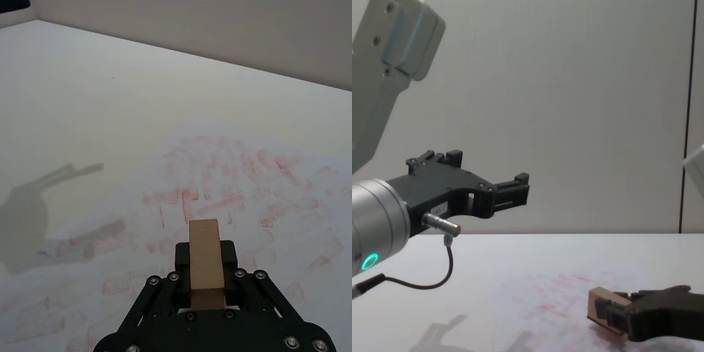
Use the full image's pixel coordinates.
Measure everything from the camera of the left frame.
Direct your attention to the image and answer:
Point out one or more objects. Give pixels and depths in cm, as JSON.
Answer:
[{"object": "stamp", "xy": [206, 261], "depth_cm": 15.6}]

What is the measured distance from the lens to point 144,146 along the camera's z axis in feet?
1.010

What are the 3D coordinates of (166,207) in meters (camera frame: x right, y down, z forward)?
(-0.007, 0.026, 0.241)

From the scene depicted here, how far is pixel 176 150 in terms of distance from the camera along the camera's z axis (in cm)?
29.8

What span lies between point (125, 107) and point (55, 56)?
0.252m

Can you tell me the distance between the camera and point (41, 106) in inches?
15.47

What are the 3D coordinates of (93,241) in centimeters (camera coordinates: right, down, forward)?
(-6.2, 4.9, 22.2)

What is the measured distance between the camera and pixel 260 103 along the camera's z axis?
1.161 feet

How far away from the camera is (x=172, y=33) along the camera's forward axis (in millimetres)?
498

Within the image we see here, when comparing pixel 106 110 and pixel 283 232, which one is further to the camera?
pixel 106 110

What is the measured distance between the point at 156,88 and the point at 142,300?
12.75 inches

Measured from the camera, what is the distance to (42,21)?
0.726 meters

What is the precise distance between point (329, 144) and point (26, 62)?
505mm

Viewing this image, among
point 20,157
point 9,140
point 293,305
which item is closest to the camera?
point 293,305

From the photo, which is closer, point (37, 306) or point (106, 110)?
point (37, 306)

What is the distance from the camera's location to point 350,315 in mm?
167

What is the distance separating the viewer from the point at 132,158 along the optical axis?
0.295 meters

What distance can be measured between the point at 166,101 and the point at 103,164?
132 millimetres
